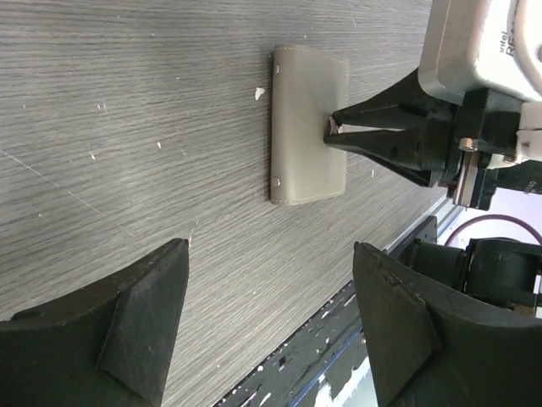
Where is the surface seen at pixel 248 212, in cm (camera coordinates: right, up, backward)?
(-1.5, -0.6, -24.5)

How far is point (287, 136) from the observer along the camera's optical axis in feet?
0.80

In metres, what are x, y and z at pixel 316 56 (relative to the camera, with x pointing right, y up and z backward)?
(0.031, 0.101, -0.252)

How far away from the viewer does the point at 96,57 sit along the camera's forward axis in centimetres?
16.1

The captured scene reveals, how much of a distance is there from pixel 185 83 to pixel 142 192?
63 mm

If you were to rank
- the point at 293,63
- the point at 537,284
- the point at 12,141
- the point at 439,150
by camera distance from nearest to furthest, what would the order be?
the point at 12,141
the point at 439,150
the point at 293,63
the point at 537,284

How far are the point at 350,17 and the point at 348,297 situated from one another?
0.26m

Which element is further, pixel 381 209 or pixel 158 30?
pixel 381 209

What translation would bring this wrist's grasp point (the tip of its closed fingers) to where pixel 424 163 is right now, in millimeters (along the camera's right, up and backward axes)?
(72, 38, -21)

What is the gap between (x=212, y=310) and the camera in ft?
0.76

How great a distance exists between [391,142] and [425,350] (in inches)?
5.69

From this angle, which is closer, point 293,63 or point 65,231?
point 65,231

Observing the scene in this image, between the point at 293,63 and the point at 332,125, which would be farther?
the point at 332,125

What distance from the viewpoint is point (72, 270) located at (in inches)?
6.43

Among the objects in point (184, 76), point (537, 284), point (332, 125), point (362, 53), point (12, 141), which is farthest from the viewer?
point (537, 284)

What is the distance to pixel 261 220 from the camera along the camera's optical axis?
10.08 inches

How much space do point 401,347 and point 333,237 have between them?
0.24 metres

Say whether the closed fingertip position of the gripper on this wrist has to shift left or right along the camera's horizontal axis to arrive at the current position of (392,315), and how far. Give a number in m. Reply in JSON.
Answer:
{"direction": "right", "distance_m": 0.034}

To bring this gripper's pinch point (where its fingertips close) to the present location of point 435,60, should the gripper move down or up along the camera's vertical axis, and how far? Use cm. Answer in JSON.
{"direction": "up", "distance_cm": 6.5}

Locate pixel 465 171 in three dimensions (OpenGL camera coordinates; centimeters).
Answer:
(8.6, 1.4, -15.9)

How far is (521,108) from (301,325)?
246mm

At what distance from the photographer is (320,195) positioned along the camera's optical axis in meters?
0.27

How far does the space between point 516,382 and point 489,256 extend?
396mm

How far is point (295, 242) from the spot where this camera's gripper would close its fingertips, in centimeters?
14.3

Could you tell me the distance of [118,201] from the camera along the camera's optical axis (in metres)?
0.18

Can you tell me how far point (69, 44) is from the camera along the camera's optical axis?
153 millimetres

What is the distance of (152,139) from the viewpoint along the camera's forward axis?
18.6cm
